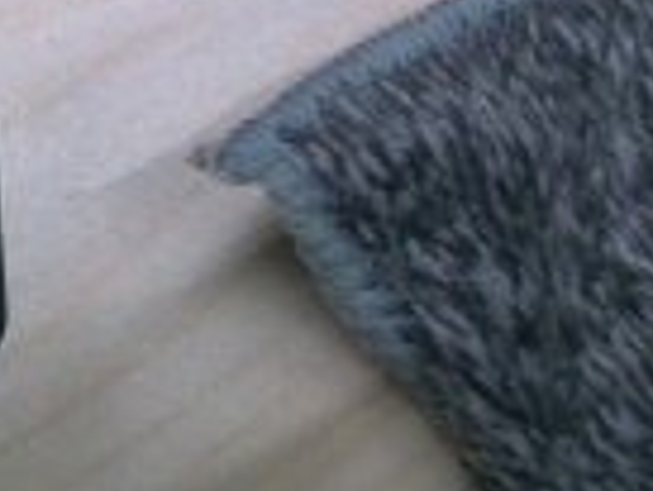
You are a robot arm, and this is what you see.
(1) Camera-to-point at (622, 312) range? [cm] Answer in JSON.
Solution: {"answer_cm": 13.0}
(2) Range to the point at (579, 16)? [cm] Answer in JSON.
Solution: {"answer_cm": 14.0}
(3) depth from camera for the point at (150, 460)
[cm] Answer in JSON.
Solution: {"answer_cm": 11.9}
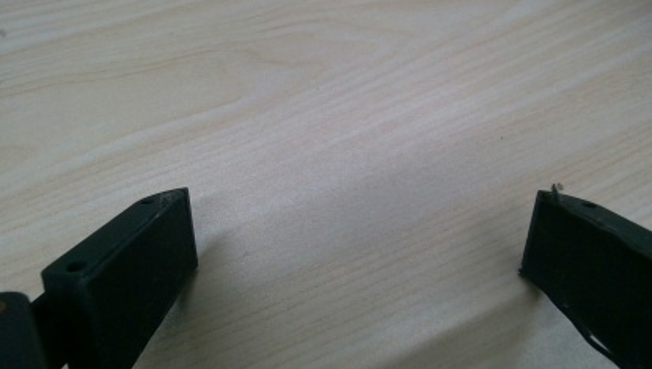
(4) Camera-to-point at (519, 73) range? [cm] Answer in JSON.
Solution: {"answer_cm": 12.8}
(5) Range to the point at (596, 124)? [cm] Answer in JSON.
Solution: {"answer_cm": 11.7}
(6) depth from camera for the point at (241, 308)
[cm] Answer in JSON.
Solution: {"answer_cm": 9.2}
